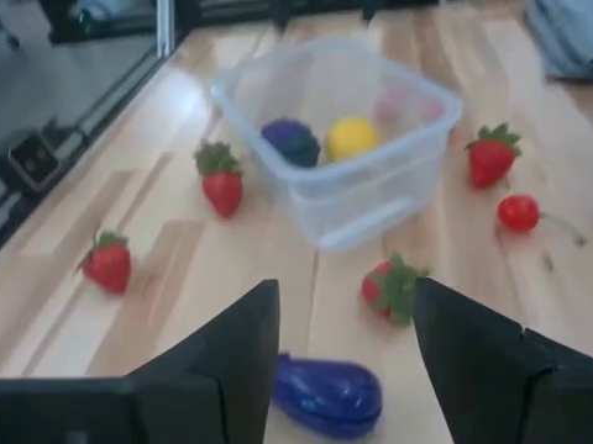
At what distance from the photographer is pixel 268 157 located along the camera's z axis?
22.9 centimetres

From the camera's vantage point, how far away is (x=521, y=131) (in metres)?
0.341

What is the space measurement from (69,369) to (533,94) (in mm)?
445

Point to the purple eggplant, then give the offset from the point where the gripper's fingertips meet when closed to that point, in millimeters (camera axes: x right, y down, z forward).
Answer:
(329, 391), offset (1, 56, 69)

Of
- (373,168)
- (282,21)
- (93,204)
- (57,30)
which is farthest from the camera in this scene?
(57,30)

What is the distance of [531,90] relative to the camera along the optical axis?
385mm

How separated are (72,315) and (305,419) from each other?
18.5cm

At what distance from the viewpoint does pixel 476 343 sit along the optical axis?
0.232 feet

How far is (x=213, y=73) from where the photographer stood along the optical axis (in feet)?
1.779

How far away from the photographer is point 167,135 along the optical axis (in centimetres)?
43.7

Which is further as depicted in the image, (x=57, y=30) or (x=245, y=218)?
(x=57, y=30)

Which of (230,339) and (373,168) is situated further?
(373,168)

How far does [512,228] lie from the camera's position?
264 mm

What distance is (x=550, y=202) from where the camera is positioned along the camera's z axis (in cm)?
27.7

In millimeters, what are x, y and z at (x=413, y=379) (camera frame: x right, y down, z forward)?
(61, 82, 206)

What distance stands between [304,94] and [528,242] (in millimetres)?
214

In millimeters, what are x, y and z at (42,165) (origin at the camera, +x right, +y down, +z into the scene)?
(-239, -53, 383)

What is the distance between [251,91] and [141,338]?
8.08 inches
